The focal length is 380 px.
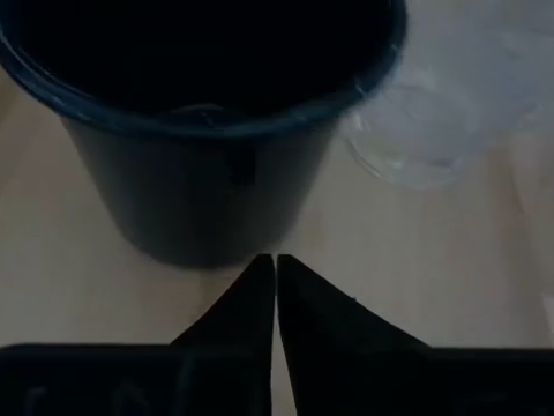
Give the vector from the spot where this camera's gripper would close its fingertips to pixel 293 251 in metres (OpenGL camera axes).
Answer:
(0.006, 0.002, -0.047)

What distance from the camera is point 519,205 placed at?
0.19 m

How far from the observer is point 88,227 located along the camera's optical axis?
147 mm

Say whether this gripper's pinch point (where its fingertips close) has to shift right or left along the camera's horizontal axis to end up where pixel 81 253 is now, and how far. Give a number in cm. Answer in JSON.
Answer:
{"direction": "left", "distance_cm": 7.8}

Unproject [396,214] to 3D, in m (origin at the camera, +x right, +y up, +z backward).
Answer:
(0.054, -0.003, -0.175)

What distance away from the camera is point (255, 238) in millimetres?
138

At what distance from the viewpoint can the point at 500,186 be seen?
0.19 metres

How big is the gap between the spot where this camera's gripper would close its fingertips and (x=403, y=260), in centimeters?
7.5

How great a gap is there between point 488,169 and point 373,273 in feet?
0.30

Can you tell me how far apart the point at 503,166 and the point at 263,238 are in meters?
0.14

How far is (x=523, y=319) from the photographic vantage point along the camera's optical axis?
0.521 feet

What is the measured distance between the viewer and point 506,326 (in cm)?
15.6

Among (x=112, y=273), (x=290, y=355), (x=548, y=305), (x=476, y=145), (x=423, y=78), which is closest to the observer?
(x=290, y=355)

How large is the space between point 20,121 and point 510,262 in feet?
0.77

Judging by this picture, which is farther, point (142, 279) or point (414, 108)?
point (414, 108)

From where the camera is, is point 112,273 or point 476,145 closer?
point 112,273

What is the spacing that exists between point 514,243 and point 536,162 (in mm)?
55

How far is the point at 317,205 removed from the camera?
170 millimetres

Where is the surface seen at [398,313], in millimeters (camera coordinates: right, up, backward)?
(48, -42, -151)

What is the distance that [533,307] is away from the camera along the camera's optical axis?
0.16 metres

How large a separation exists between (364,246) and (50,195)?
13.6cm

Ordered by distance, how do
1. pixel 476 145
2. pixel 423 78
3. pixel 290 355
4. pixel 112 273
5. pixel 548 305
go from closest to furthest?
pixel 290 355
pixel 112 273
pixel 548 305
pixel 476 145
pixel 423 78

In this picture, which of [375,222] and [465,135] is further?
[465,135]

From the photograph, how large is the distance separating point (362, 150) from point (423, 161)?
3.1 centimetres

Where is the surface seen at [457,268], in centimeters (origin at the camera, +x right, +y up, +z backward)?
(7.7, -2.6, -16.6)

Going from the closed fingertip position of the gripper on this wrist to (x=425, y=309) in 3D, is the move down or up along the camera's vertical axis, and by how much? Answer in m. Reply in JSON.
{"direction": "down", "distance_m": 0.020}

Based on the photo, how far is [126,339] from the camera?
5.05 inches
